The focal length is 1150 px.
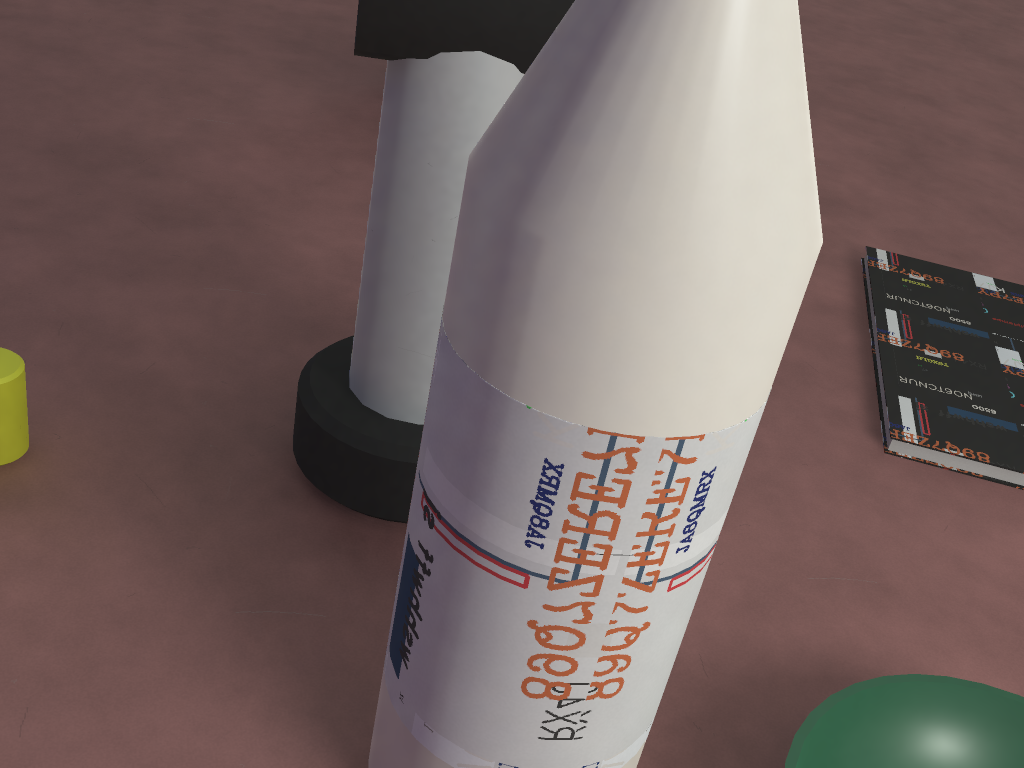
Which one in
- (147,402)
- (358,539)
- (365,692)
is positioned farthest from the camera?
(147,402)

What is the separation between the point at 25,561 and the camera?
1.241 feet

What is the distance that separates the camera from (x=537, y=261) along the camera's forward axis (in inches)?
8.60

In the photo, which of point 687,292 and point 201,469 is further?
point 201,469

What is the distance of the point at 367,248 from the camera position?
40.2cm

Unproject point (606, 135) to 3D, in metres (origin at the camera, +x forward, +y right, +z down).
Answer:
(0.210, 0.017, -0.045)

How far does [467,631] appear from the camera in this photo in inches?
10.56

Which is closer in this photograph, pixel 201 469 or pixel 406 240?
pixel 406 240

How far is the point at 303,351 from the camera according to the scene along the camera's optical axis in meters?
0.514

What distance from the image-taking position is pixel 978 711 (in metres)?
0.361

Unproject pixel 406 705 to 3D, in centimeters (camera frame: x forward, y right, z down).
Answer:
(29.6, -2.7, 8.2)

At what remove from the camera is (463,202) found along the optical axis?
240 millimetres

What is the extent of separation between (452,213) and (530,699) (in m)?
0.169

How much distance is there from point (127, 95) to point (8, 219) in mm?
189

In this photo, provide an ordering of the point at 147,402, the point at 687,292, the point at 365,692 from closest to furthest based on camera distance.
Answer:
1. the point at 687,292
2. the point at 365,692
3. the point at 147,402

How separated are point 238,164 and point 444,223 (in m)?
0.330

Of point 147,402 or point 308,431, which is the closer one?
point 308,431

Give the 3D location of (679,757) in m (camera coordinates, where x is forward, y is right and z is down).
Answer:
(0.358, 0.052, 0.116)

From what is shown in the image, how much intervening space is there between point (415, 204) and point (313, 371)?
9.3cm

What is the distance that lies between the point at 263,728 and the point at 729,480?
168 millimetres

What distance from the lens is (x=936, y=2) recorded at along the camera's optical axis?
1.453m

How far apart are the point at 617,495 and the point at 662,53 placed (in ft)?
0.290

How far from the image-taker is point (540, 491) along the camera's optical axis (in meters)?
0.241
